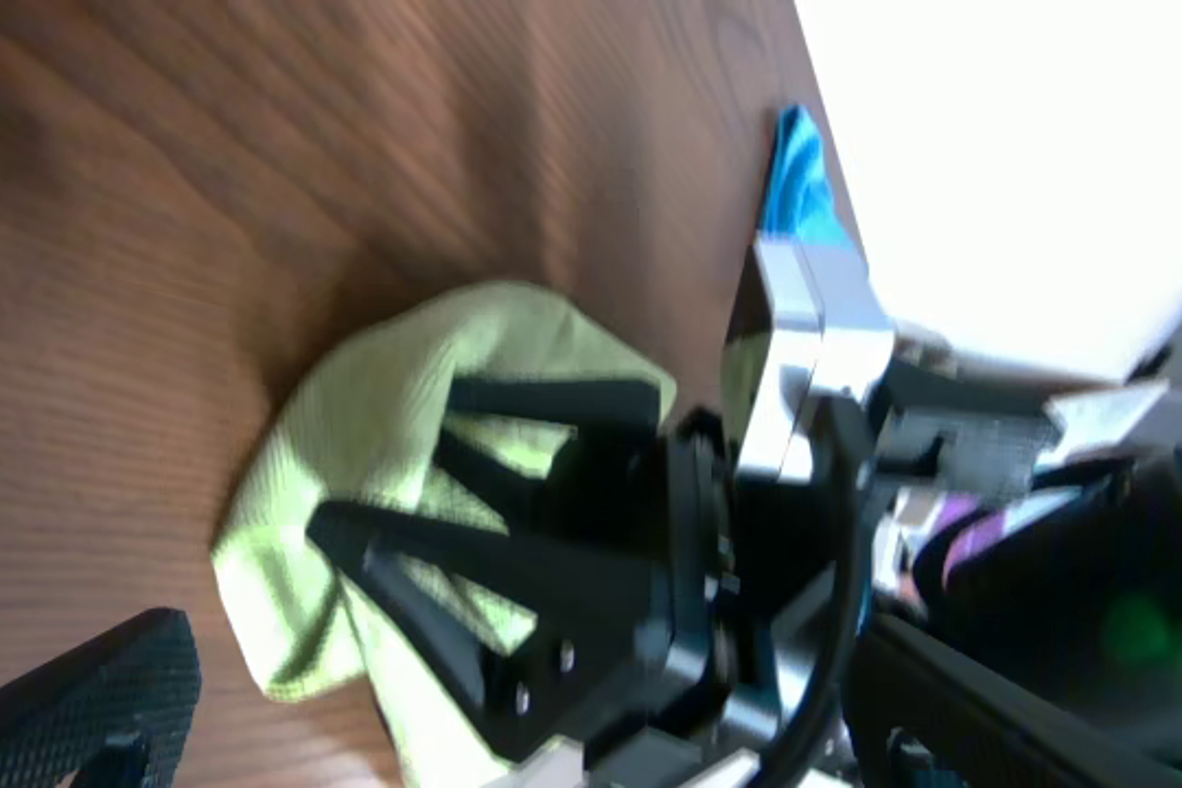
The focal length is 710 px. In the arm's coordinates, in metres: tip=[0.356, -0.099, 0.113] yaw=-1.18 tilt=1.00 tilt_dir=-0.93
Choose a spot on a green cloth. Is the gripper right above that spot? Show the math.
Green cloth: at (349, 445)
Going straight down, the gripper lands at: (54, 461)
Error right in the image ≈ 0.063 m
Error up in the image ≈ -0.007 m, ignoring height (the point only appears above the landing spot because of the viewpoint)
Image right, in the arm's axes = (cos(yaw), sin(yaw)) = (cos(-1.18), sin(-1.18)) = (0.381, -0.925)
Image up, in the arm's axes = (-sin(yaw), cos(yaw)) = (0.925, 0.381)
Move = error right × image right + error up × image up = 0.063 × (0.381, -0.925) + (-0.007) × (0.925, 0.381) = (0.018, -0.061) m
Target = tip + move = (0.356, -0.099) + (0.018, -0.061) = (0.374, -0.160) m
Distance to move = √(0.018² + (-0.061)²) = 0.064 m
Lined up (within 0.02 m)? 0.064 ≥ 0.02, so no
